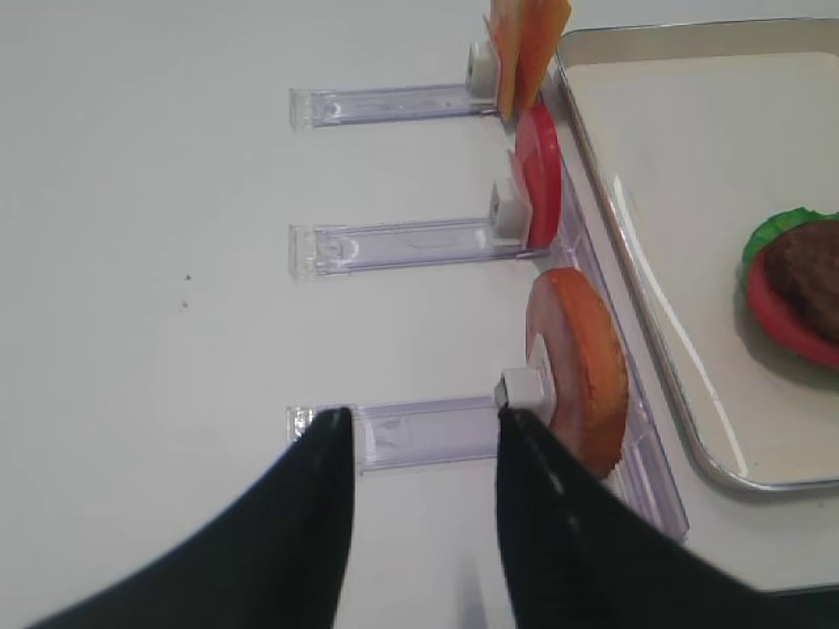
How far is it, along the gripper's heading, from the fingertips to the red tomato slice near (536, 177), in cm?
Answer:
25.2
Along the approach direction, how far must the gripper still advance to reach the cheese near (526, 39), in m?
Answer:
0.356
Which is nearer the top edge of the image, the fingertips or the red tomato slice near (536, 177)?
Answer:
the red tomato slice near (536, 177)
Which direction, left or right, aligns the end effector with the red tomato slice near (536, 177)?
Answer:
right
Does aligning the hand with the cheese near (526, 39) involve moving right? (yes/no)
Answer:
yes
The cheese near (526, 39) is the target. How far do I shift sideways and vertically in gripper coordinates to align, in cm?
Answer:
7.3 right; 6.6 up
